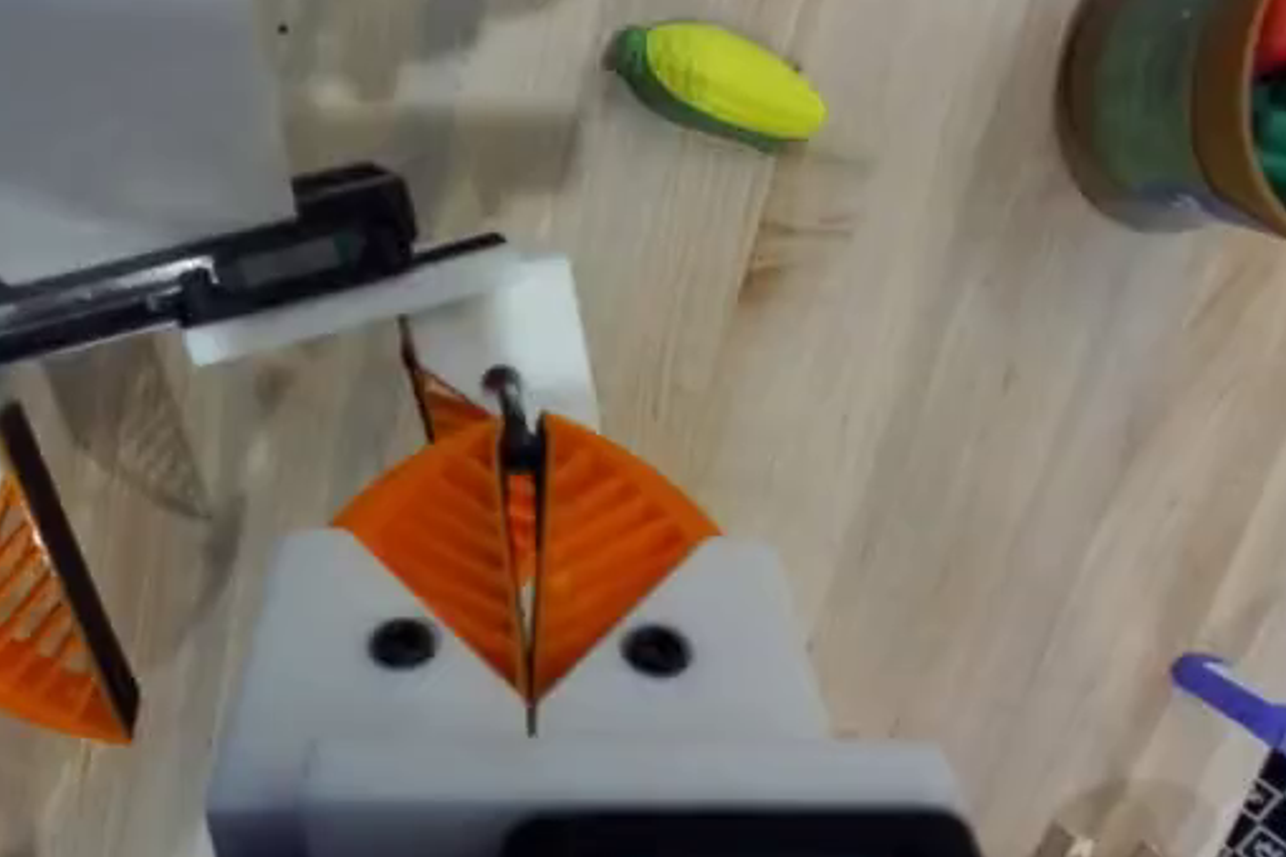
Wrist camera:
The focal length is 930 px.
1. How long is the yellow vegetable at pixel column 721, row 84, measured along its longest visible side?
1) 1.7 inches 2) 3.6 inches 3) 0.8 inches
2
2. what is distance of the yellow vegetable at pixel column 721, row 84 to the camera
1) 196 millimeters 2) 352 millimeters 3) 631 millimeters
2
